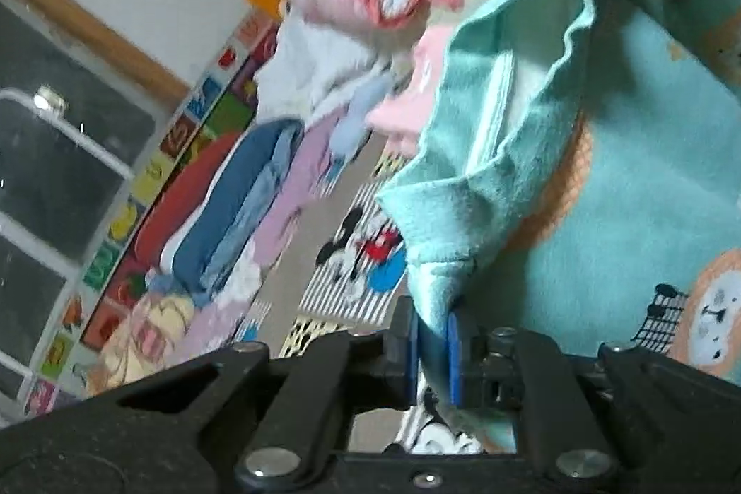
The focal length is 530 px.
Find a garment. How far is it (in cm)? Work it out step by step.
Position in the image: (349, 134)
Edge pixels: (335, 158), (387, 70)
Apparent size = √((387 − 335)² + (158 − 70)²) = 102 px
Real size ≈ 26.1 cm
Distance from the camera = focal length × real size ÷ apparent size = 530 × 26.1 ÷ 102 = 135.6 cm
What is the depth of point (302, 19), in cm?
149.3
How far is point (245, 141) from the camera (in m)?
1.413
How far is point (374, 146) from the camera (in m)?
1.199
